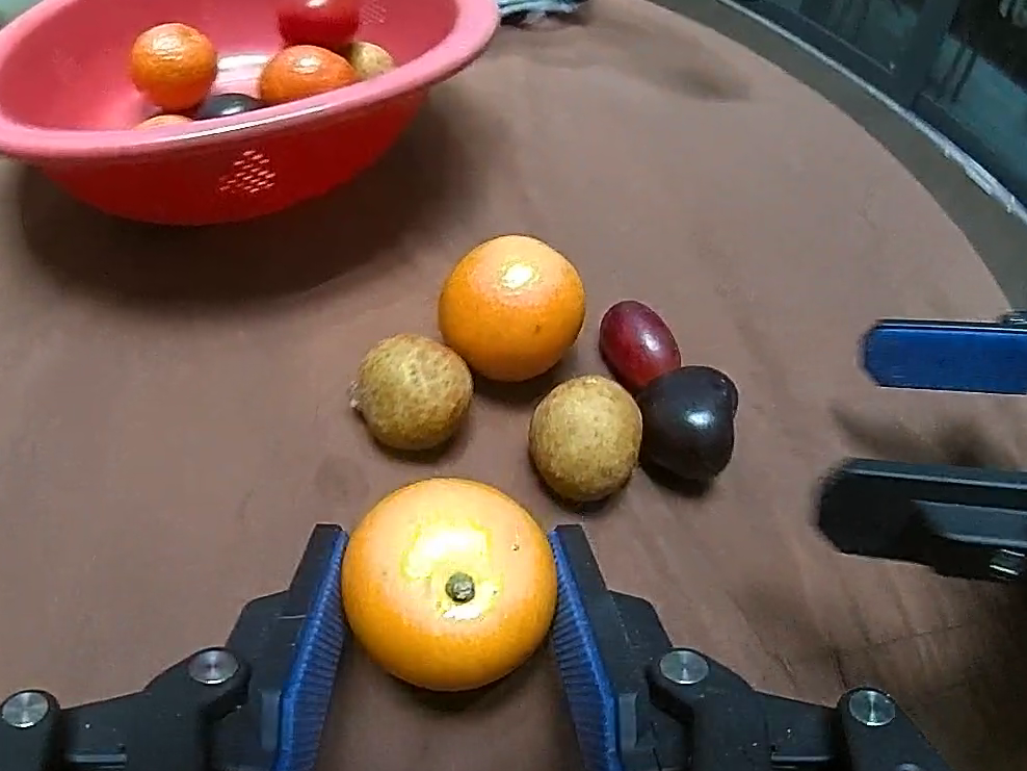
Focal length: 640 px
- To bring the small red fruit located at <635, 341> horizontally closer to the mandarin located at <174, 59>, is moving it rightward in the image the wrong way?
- yes
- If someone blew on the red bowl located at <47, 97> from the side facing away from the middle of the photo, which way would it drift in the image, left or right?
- right
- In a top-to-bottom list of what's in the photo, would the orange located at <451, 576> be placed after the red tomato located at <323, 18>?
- yes
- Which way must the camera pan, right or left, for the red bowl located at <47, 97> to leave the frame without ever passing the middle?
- right
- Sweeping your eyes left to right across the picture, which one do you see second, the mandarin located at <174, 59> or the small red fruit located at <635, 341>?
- the small red fruit
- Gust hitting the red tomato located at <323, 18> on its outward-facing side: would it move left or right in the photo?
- right
